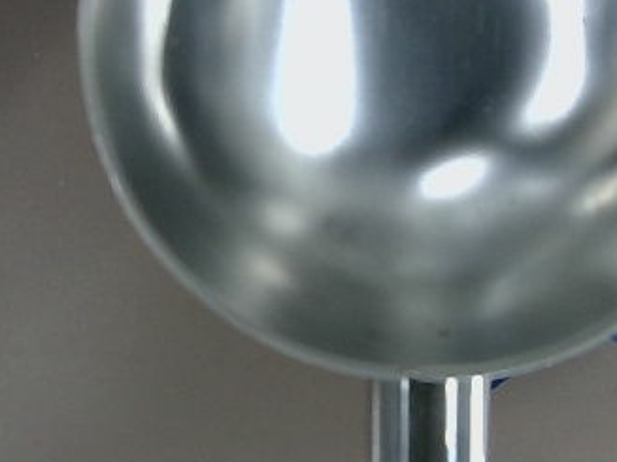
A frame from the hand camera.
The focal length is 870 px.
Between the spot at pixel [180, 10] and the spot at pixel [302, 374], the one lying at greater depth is the spot at pixel [302, 374].
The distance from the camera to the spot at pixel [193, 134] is 5.3 inches.
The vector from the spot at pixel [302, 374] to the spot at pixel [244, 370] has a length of 1.1 inches.
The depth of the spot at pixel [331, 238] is 5.1 inches.
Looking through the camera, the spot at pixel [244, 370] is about 17.0 inches away.
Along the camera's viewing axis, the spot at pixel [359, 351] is 4.9 inches out.
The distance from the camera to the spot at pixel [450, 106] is 5.2 inches.
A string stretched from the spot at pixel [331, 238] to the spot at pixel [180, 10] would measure 1.7 inches.
